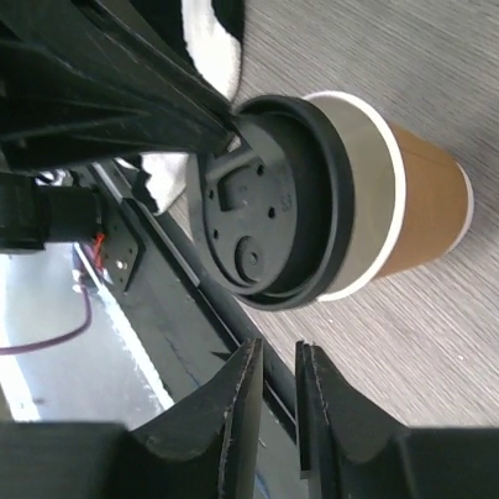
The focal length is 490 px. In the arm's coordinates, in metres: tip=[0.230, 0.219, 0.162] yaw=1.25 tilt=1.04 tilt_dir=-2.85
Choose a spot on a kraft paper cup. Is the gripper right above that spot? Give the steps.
Kraft paper cup: at (414, 194)
Going straight down, the gripper lands at: (480, 313)
Gap right in the image ≈ 0.006 m (measured parallel to the ground, though from here the point appears left of the landing spot)
Gap up in the image ≈ 0.055 m
Image right, in the arm's axes = (cos(yaw), sin(yaw)) = (cos(1.25), sin(1.25)) = (0.315, 0.949)
Image up, in the arm's axes = (-sin(yaw), cos(yaw)) = (-0.949, 0.315)
Move = gap right × image right + gap up × image up = 0.006 × (0.315, 0.949) + 0.055 × (-0.949, 0.315) = (-0.050, 0.023) m
Goal = tip + move = (0.230, 0.219) + (-0.050, 0.023) = (0.180, 0.242) m
Distance to move = √((-0.050)² + 0.023²) = 0.055 m
Lined up (within 0.02 m)? 0.055 ≥ 0.02, so no
